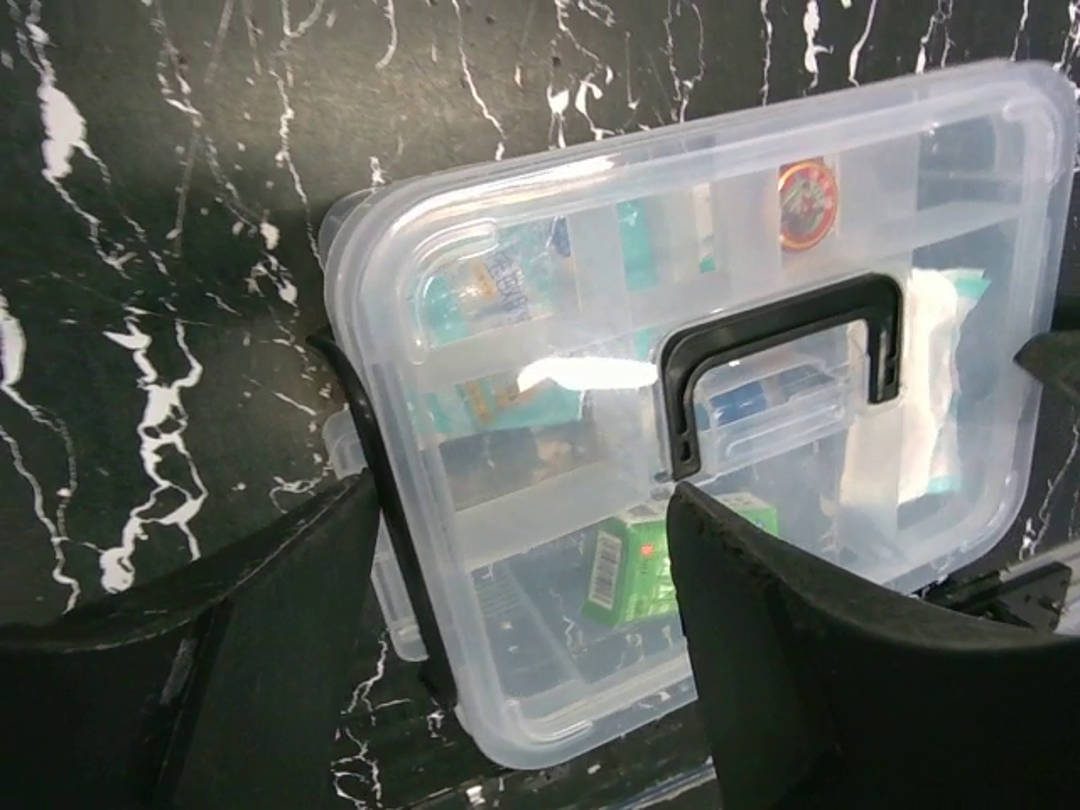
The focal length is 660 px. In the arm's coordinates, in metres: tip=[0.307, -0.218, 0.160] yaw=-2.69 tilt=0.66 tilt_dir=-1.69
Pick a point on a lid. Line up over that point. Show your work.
Lid: pixel (773, 307)
Spot straight below the gripper: (494, 465)
Error right in the image ≈ 0.078 m
Error up in the image ≈ 0.035 m
Image right, in the arm's axes = (cos(yaw), sin(yaw)) = (cos(-2.69), sin(-2.69)) = (-0.900, -0.436)
Image up, in the arm's axes = (-sin(yaw), cos(yaw)) = (0.436, -0.900)
Move = error right · image right + error up · image up = 0.078 · (-0.900, -0.436) + 0.035 · (0.436, -0.900) = (-0.055, -0.066) m
Goal = tip + move = (0.307, -0.218) + (-0.055, -0.066) = (0.252, -0.284) m
Distance to move = √((-0.055)² + (-0.066)²) = 0.086 m
Lined up already (within 0.02 m)? 0.086 ≥ 0.02, so no
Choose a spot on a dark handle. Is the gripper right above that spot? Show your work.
Dark handle: pixel (871, 299)
Spot straight below the gripper: (494, 465)
Error right in the image ≈ 0.105 m
Error up in the image ≈ 0.037 m
Image right, in the arm's axes = (cos(yaw), sin(yaw)) = (cos(-2.69), sin(-2.69)) = (-0.900, -0.436)
Image up, in the arm's axes = (-sin(yaw), cos(yaw)) = (0.436, -0.900)
Move = error right · image right + error up · image up = 0.105 · (-0.900, -0.436) + 0.037 · (0.436, -0.900) = (-0.078, -0.079) m
Goal = tip + move = (0.307, -0.218) + (-0.078, -0.079) = (0.229, -0.297) m
Distance to move = √((-0.078)² + (-0.079)²) = 0.111 m
Lined up (within 0.02 m)? 0.111 ≥ 0.02, so no
